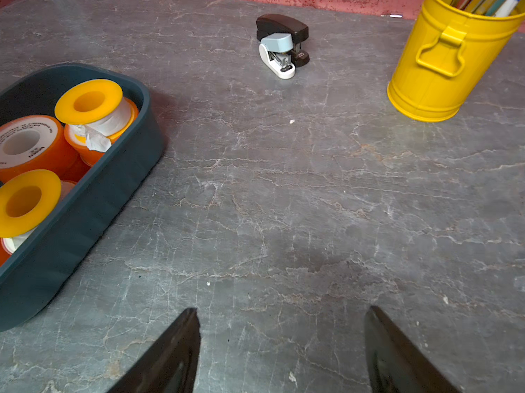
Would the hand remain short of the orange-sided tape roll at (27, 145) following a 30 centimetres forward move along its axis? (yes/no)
no
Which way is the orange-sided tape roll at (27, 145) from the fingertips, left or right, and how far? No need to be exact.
left: 26 centimetres
